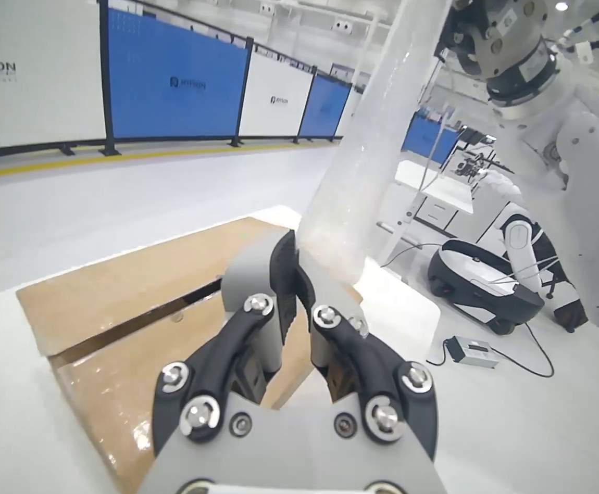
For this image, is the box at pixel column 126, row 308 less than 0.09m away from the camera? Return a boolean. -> False
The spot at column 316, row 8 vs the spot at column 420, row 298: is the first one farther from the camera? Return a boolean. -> True
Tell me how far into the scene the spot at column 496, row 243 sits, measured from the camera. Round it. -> 2.2m.
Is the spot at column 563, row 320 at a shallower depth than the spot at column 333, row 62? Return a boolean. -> True
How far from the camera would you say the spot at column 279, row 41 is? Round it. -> 5.3m.
